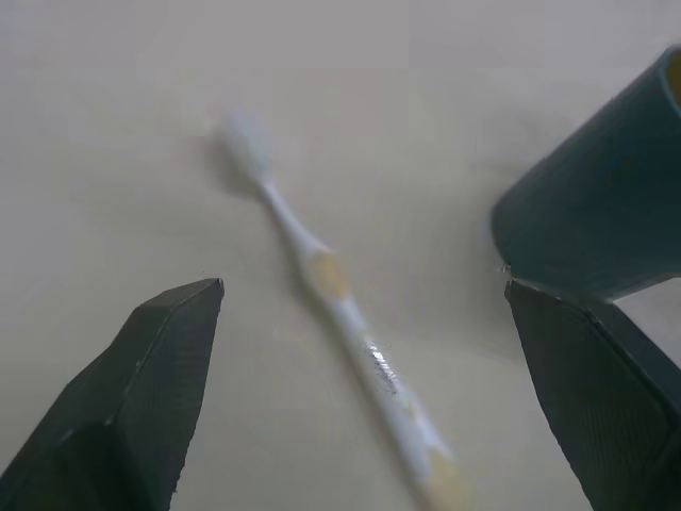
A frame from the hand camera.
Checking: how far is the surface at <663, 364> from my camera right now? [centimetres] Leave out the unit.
6.1
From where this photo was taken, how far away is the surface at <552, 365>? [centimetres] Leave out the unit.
8.0
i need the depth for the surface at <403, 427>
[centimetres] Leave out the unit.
16.8
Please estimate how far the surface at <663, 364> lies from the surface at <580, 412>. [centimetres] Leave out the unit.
1.6
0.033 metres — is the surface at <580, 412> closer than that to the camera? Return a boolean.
False
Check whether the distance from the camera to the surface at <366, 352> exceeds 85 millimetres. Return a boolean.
True
